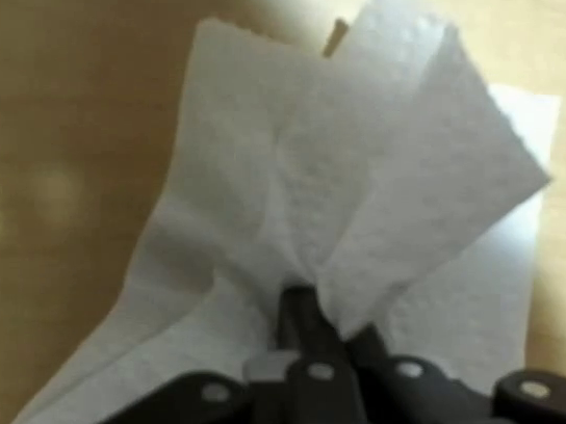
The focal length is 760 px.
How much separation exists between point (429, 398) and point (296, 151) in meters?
0.063

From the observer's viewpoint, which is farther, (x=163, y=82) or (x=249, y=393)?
(x=163, y=82)

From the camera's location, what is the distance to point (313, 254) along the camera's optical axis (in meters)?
0.165

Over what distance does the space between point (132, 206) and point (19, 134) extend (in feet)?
0.094

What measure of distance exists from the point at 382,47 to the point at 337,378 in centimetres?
7.1

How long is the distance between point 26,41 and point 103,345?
2.66 inches

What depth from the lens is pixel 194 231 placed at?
0.164 m

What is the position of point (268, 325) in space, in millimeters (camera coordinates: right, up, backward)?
(-3, -25, -169)

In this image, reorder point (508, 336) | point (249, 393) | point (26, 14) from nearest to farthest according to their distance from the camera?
point (249, 393)
point (26, 14)
point (508, 336)

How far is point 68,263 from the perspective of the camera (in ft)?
0.536

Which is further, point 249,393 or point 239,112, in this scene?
point 239,112

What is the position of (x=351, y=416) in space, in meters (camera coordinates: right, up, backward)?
(0.010, -0.030, -0.110)

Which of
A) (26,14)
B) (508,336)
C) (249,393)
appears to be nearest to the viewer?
(249,393)

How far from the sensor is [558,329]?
0.630ft

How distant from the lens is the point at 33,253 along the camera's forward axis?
162 millimetres

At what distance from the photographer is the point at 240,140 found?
16.2cm

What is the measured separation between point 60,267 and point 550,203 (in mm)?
115

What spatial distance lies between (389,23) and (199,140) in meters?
0.045

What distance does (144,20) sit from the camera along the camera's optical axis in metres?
0.164

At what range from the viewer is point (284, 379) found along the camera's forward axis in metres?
0.126

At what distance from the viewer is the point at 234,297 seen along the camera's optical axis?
0.551ft

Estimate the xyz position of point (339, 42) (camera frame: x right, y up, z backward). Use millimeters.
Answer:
(12, 37, -174)
